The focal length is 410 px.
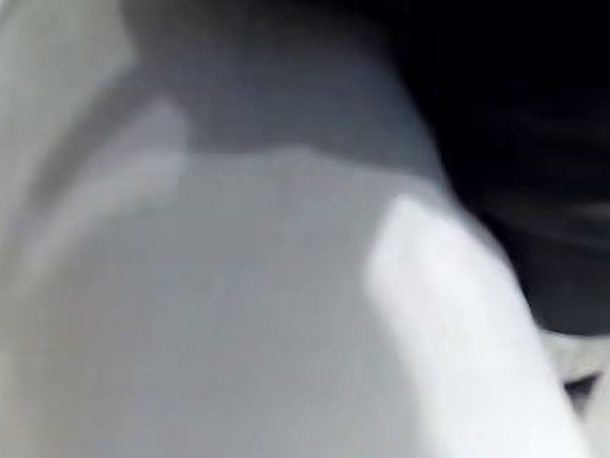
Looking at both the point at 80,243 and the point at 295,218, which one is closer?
the point at 295,218

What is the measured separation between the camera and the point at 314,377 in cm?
5.0

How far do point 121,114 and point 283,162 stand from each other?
0.050 m

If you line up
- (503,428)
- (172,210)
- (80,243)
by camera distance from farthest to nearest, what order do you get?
(80,243) > (172,210) > (503,428)

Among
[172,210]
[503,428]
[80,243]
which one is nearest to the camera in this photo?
[503,428]

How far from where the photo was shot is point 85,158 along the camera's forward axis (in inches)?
3.31

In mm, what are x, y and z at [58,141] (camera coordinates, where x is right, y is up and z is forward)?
(-45, 16, 86)

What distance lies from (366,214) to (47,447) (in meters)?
0.070

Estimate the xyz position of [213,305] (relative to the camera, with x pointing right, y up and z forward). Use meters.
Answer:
(-0.014, -0.012, 0.065)

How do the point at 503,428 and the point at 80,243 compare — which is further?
the point at 80,243

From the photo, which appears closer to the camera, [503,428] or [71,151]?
[503,428]

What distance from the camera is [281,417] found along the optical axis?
53 millimetres

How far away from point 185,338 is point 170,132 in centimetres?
3.4

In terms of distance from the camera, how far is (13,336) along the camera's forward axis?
0.060 m

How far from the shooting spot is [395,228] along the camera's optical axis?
0.062 m

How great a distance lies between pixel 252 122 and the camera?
0.074 meters

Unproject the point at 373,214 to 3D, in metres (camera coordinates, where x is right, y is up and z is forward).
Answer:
(0.011, 0.002, 0.063)

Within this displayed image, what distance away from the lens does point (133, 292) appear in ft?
0.232

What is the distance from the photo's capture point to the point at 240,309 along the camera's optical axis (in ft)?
0.203

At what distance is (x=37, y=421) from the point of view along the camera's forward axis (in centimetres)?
7.2

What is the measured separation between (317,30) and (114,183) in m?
0.049
